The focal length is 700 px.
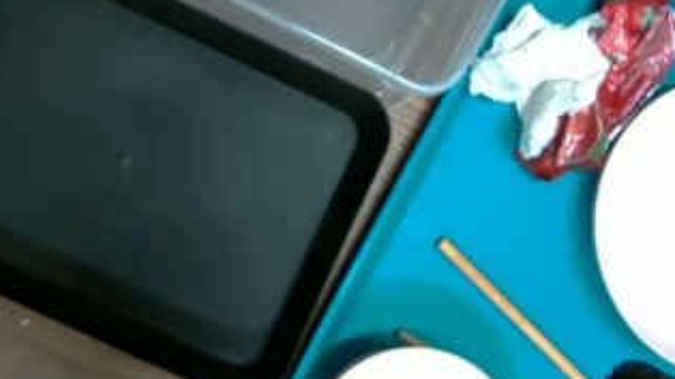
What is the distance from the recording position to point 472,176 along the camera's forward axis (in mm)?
443

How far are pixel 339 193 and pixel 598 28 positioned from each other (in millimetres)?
188

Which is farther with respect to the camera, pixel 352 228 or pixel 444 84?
pixel 352 228

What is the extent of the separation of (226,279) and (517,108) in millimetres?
210

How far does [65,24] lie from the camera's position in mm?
396

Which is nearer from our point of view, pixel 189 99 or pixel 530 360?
pixel 189 99

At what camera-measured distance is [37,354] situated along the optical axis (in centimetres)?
39.7

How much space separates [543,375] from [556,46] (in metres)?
0.202

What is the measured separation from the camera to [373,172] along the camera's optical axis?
16.69 inches

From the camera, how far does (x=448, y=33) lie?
14.81 inches

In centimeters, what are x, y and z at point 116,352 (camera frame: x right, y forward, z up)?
(-13.0, 40.4, -9.5)

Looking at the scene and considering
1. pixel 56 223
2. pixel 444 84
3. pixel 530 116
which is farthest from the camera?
pixel 530 116

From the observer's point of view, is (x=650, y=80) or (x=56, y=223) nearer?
(x=56, y=223)

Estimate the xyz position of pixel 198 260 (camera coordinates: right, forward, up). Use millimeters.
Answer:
(-83, 412, -42)

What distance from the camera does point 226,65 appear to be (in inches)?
16.30

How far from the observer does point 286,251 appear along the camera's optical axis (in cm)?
42.2

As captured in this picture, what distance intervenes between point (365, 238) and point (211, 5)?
0.541ft

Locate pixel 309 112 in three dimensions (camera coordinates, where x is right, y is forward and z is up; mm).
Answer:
(-18, 424, 47)

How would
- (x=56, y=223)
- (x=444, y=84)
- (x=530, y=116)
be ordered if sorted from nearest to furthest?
(x=444, y=84)
(x=56, y=223)
(x=530, y=116)

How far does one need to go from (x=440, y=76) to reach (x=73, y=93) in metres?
0.213

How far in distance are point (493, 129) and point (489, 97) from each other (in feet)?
0.074

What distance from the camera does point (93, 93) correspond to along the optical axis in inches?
15.74

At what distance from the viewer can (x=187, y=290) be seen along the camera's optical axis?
0.411 metres
